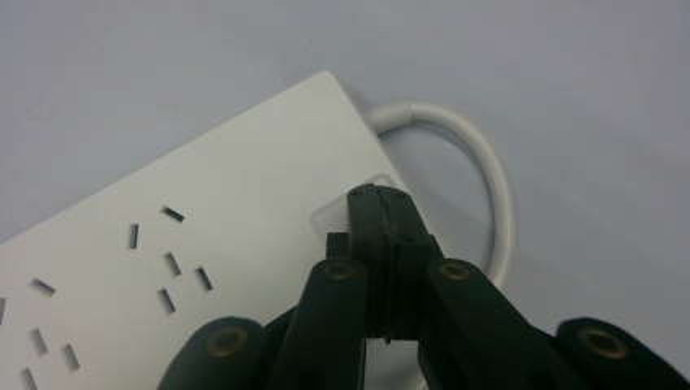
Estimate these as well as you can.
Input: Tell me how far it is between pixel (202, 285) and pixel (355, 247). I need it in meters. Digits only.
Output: 0.059
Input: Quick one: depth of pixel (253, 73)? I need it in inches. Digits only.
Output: 6.0
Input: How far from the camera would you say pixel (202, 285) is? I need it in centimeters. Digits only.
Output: 10.8
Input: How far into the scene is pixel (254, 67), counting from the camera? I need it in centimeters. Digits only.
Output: 15.3
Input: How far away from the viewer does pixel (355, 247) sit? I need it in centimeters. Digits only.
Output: 7.6
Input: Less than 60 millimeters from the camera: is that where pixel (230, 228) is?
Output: No
